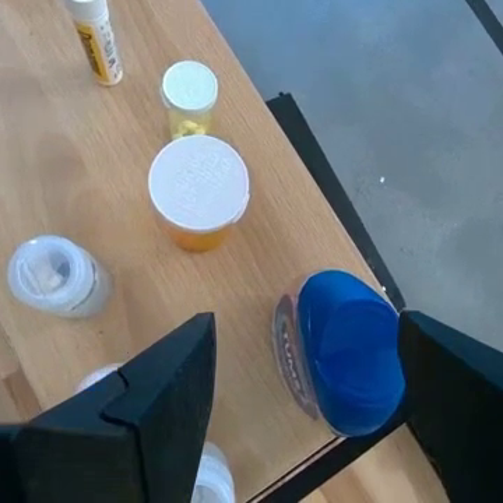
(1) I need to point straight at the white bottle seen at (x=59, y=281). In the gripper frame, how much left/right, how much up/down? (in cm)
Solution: 10.1 cm to the left, then 2.4 cm down
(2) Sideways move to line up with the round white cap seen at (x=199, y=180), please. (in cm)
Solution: 4.3 cm to the left
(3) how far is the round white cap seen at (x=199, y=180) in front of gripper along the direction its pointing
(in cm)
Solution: 10.7 cm
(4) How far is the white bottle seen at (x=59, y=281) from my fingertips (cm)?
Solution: 13.2 cm
